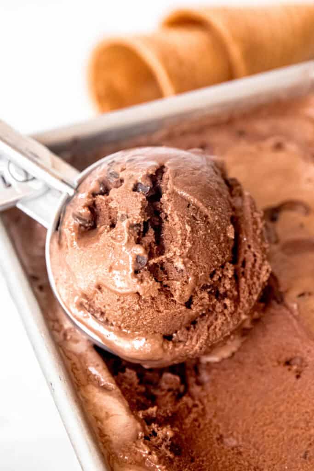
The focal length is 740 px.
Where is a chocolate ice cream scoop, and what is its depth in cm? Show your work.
Position in the image: (159, 255)
Endpoints: (122, 151), (195, 356)
Size in pixels = √((195 - 122)² + (356 - 151)²) = 218 px
Physical size ≈ 5.6 cm
Distance = focal length × physical size / size in pixels = 740 × 5.6 / 218 = 19.0 cm
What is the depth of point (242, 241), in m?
0.197
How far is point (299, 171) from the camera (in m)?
0.233
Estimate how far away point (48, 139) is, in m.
0.224
